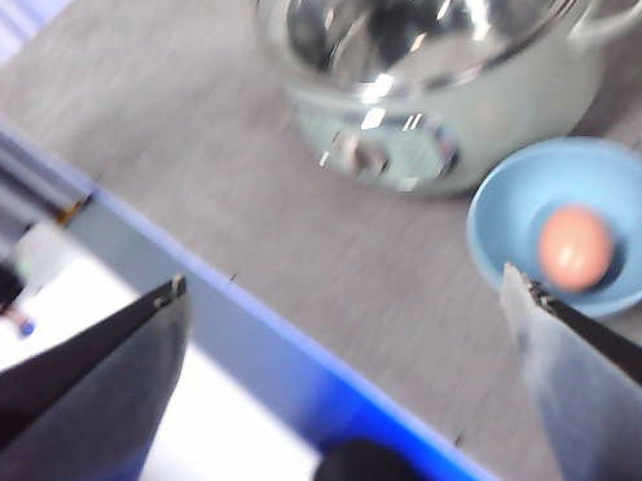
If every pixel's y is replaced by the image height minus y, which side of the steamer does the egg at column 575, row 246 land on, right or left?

right

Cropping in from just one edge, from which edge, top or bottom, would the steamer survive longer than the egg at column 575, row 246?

bottom

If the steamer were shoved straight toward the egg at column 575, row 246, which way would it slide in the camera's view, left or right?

right

